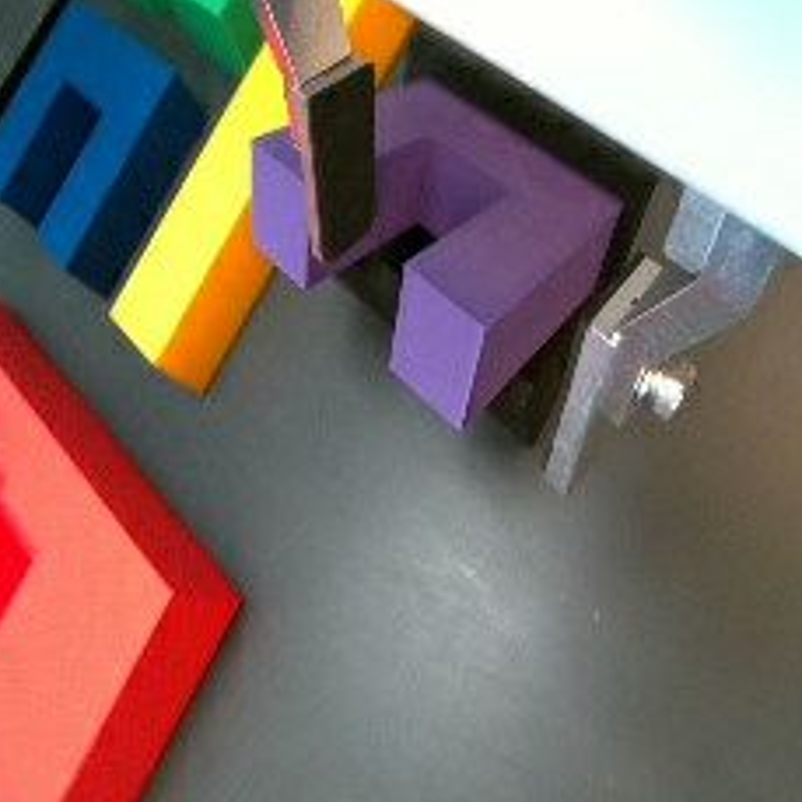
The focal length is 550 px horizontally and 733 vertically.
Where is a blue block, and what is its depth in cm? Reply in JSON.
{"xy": [99, 131], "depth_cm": 30.0}
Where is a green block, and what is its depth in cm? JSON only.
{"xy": [222, 22], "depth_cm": 27.5}
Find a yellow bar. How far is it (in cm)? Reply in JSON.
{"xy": [201, 274], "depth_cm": 25.5}
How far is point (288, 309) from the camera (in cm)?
28.3
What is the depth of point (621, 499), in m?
0.224
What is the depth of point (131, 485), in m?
0.265
